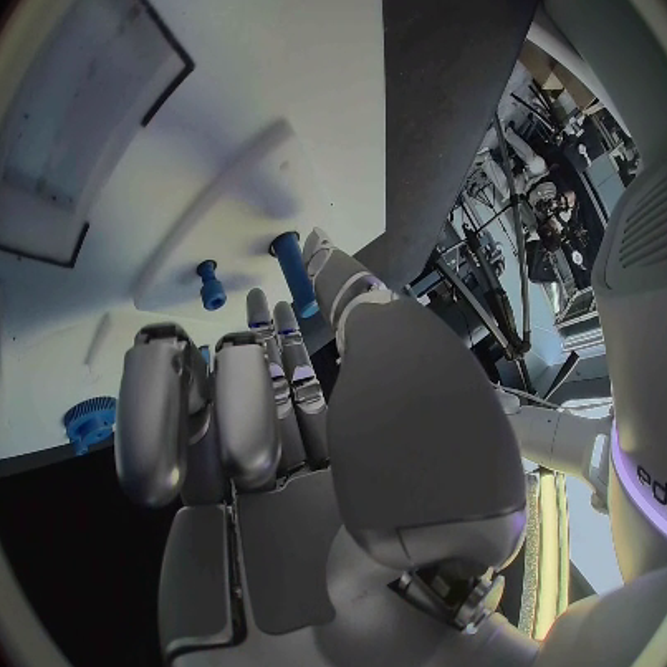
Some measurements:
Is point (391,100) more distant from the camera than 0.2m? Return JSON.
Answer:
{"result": false}
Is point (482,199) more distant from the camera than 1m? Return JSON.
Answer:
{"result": true}
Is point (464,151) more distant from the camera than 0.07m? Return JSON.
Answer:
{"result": true}
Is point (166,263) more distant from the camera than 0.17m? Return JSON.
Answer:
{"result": false}
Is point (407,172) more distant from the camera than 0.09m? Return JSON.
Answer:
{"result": true}
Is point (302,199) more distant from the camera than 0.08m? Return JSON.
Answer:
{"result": true}
